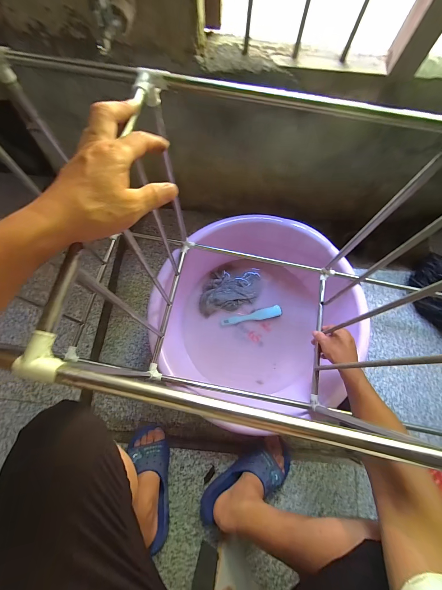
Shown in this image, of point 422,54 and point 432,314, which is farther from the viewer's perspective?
point 432,314

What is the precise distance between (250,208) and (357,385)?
661mm

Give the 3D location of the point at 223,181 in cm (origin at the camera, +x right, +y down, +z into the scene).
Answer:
(0.8, -37.3, 81.9)

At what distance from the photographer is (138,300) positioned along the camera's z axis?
2.880 ft

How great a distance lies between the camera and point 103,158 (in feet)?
0.695

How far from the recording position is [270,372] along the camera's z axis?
817 millimetres

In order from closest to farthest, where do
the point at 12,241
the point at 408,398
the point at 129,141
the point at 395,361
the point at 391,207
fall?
the point at 12,241 → the point at 129,141 → the point at 395,361 → the point at 391,207 → the point at 408,398

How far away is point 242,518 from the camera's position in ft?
1.627

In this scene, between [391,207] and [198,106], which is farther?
[198,106]

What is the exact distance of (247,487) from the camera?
54.9cm

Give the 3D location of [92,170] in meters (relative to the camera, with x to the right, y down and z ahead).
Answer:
(-0.107, -0.103, 0.206)

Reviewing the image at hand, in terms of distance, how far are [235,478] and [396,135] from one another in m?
0.944

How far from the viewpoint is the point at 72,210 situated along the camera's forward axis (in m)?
0.193

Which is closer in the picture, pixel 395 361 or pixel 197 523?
pixel 395 361

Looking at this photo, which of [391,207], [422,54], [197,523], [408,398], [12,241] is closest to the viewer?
[12,241]

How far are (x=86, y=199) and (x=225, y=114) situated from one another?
0.607 meters

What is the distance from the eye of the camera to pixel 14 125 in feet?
2.420

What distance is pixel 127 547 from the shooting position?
0.897 ft

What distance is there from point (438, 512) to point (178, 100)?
2.847ft

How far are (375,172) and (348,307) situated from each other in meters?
0.405

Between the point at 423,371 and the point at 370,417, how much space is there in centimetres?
46.6

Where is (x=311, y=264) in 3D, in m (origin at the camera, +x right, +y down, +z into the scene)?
(0.281, -0.093, 0.772)

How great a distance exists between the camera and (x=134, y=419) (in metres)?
0.767
